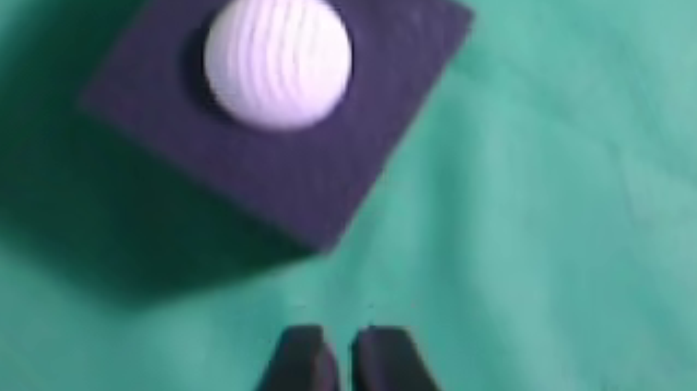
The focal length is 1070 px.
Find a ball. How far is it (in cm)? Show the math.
Pixel: (276, 57)
Opposite edges: (204, 57), (350, 57)
Apparent span = 350 - 204 = 146 px
Actual span ~ 4.0 cm
Depth = focal length * actual span / apparent span = 1070 * 4.0 / 146 = 29.3 cm
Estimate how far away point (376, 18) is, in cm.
30.1
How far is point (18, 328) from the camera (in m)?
0.37
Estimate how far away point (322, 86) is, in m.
0.29
